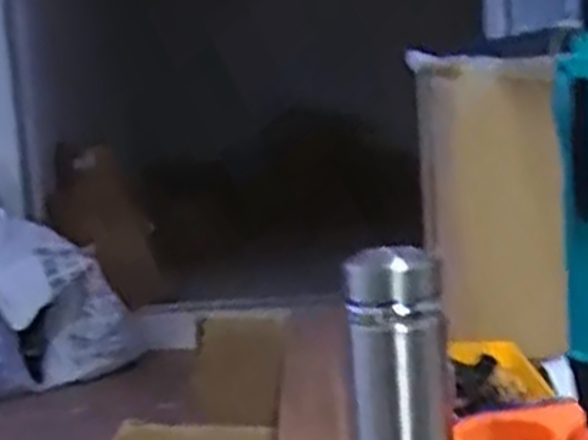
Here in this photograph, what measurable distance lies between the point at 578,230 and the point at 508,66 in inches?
22.02

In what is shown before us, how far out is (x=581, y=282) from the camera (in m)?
0.564

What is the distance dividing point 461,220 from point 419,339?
557 millimetres

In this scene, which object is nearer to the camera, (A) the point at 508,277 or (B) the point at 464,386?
(B) the point at 464,386

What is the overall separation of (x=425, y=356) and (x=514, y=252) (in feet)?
1.904

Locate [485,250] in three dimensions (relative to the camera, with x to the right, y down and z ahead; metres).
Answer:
(0.227, 0.036, 1.254)

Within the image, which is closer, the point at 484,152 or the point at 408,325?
the point at 408,325

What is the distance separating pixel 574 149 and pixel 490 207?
2.227 ft

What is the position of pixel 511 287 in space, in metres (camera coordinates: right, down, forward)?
(0.263, 0.082, 1.280)

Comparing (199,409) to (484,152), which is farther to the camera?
(199,409)

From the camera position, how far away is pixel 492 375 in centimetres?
104.3

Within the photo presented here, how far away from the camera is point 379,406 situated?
715mm

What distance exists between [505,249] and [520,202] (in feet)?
0.220

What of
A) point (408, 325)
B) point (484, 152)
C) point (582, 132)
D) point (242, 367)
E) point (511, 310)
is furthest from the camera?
point (242, 367)

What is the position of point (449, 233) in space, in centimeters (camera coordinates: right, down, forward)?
(18.3, 1.6, 124.7)

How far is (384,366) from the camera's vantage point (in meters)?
0.710

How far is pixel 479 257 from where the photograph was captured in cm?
125.9

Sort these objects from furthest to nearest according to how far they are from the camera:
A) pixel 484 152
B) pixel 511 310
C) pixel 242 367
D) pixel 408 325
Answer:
pixel 242 367 > pixel 511 310 > pixel 484 152 > pixel 408 325

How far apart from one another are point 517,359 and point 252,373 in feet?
2.149

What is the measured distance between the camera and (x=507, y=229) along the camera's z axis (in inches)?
48.98

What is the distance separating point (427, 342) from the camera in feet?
2.299

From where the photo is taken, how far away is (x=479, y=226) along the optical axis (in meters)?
1.247

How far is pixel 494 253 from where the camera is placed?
4.131ft
